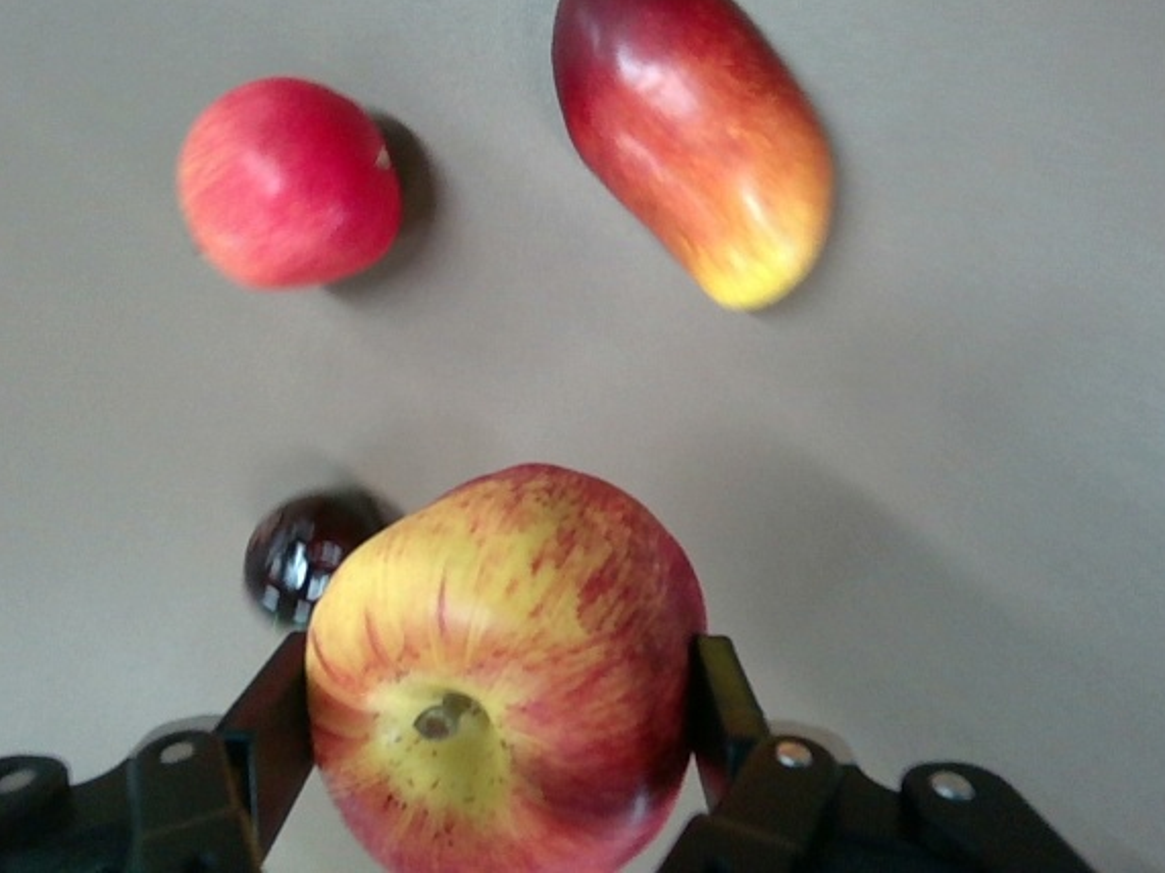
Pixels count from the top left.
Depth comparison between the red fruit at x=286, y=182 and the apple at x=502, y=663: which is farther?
The red fruit
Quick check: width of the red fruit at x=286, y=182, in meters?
0.076 meters
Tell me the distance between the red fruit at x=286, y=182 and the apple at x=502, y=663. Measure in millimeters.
201 millimeters
